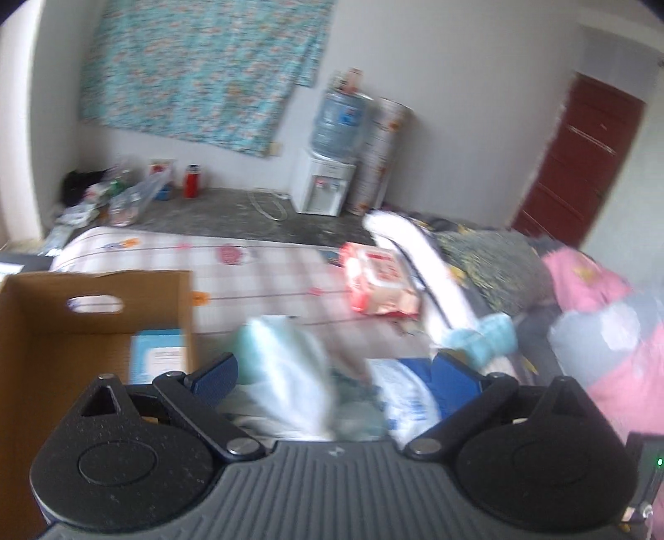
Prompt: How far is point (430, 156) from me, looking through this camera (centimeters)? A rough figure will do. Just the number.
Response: 206

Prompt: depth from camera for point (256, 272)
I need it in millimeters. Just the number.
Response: 557

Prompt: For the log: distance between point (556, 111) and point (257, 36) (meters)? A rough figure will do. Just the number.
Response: 2.65

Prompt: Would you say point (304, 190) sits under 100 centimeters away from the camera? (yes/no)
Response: no

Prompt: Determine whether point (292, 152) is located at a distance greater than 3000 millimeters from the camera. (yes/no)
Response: no

